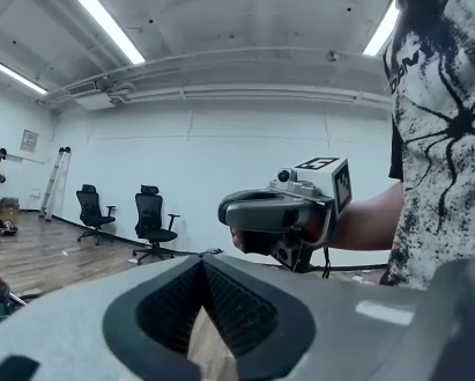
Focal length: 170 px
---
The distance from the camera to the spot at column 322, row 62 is 8 feet.
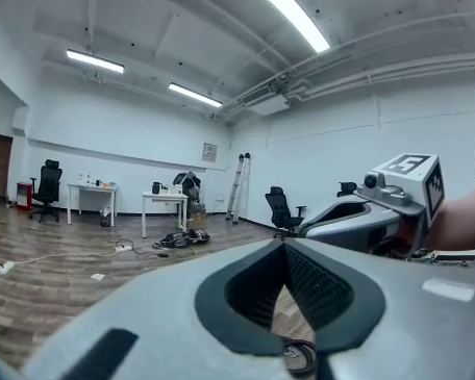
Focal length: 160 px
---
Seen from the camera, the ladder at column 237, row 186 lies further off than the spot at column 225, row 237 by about 4 feet.
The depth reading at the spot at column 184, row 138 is 15 feet.
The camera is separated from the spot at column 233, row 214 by 15 feet.
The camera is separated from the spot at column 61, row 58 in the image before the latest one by 6 feet.
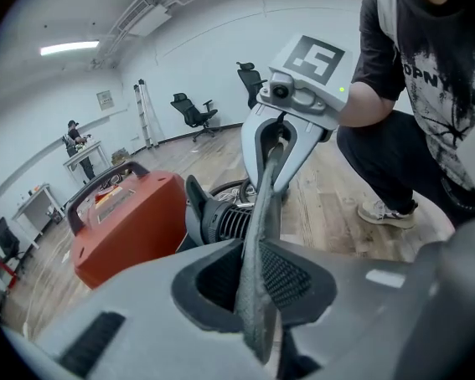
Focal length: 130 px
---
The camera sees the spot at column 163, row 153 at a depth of 7 feet.
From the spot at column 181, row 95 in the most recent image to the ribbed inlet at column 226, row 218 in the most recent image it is 10 feet.
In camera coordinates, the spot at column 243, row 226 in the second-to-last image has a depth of 13 feet.
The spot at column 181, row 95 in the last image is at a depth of 7 feet.
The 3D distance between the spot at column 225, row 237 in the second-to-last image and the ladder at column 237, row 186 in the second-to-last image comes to 5 feet.
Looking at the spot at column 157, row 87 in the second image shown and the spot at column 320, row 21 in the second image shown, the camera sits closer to the spot at column 320, row 21 in the second image shown.
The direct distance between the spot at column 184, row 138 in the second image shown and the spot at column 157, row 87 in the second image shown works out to 5 feet.
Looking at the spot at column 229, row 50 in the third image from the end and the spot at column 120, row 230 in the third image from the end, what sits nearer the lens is the spot at column 229, row 50 in the third image from the end.
